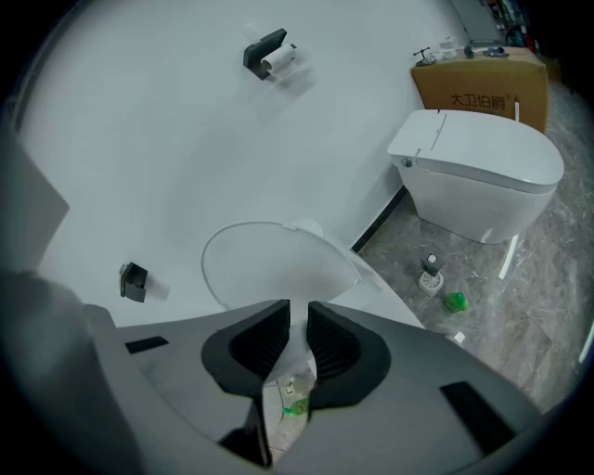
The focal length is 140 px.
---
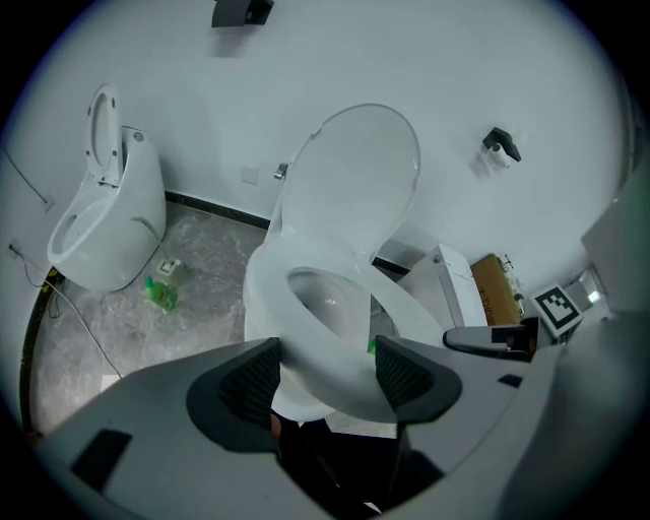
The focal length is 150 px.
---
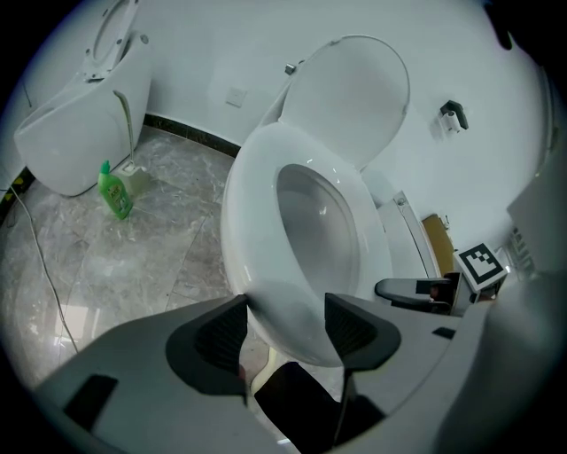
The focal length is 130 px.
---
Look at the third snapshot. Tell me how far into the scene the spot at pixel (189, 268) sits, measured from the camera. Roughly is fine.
392 mm

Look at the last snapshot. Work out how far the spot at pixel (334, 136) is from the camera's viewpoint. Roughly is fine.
342 mm

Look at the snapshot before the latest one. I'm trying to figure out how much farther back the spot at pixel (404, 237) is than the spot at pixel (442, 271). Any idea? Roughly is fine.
230 mm

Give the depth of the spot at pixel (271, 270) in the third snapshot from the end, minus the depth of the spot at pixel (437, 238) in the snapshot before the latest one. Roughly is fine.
-530 mm

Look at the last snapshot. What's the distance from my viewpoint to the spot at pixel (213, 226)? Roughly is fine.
502 mm

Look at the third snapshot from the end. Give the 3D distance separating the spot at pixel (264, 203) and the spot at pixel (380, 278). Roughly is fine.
497 mm

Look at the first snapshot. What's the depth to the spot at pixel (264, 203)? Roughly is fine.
551 mm

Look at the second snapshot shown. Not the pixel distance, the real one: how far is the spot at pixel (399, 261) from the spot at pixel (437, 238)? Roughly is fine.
324 mm

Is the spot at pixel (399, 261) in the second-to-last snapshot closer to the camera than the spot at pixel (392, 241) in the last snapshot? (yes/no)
no

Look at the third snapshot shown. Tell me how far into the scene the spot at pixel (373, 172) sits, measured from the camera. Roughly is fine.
727 mm

